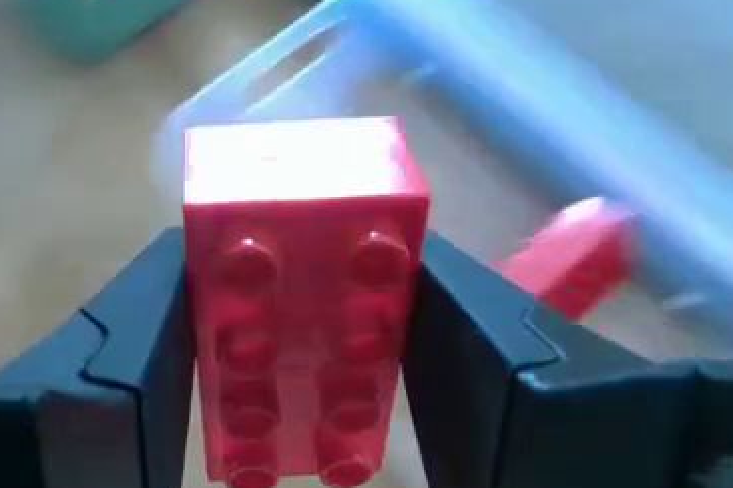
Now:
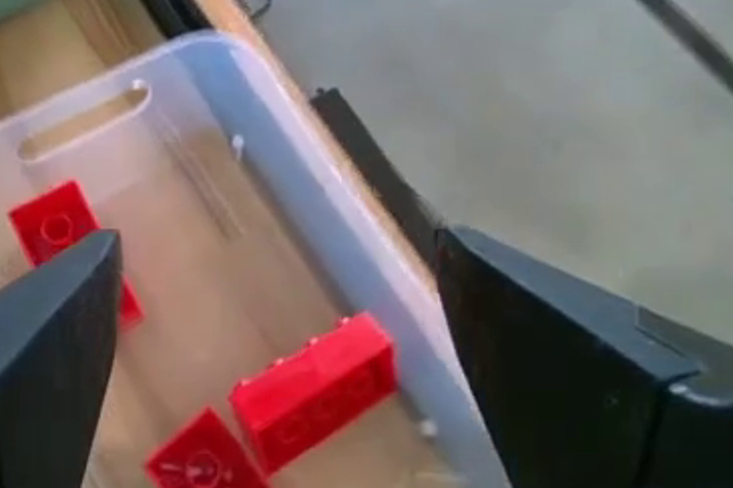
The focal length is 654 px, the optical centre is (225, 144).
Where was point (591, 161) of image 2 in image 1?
[728, 94]
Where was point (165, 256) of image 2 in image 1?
hidden
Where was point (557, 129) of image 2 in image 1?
[681, 68]
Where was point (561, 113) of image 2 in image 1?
[681, 51]
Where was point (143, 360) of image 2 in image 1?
hidden
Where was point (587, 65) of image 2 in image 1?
out of view
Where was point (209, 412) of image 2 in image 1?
hidden
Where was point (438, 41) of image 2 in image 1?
[531, 5]
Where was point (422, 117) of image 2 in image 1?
hidden
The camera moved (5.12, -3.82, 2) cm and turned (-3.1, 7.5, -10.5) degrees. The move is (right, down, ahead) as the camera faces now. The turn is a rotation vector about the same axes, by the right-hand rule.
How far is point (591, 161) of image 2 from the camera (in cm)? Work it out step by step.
In image 1: (728, 94)
Lens distortion: small
Corrected for the turn = (728, 94) rotated by (3.1, -7.5, 10.5) degrees = (608, 142)
Disparity in y = 142 − 161 = -19 px
Pixels from centre = 142 − 144 = -2 px
Depth = (focal length × move down − pixels from centre × move ahead) / disparity = (654 × (-3.82) − (-2) × 2) / (-19) = (-2498.28 − (-4)) / (-19) = -2494.28 / (-19) = 131.3 cm
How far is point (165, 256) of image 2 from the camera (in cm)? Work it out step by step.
In image 1: hidden, so can't triangulate
Depth ≈ 29.5 cm
